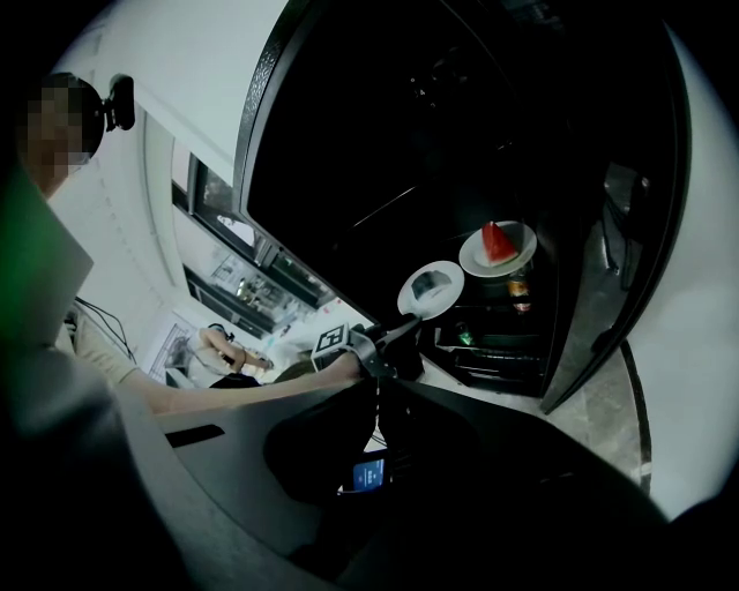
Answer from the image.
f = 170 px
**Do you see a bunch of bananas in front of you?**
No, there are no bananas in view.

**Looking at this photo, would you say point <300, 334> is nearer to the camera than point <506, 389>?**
No.

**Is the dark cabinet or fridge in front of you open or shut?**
It is open, with its interior shelves visible.

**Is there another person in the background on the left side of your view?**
Yes, someone can be seen in the background on the left.

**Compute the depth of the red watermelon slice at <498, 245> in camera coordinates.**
24.9 cm.

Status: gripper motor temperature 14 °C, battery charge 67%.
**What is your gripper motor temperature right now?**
My gripper motor temperature is 14 °C.

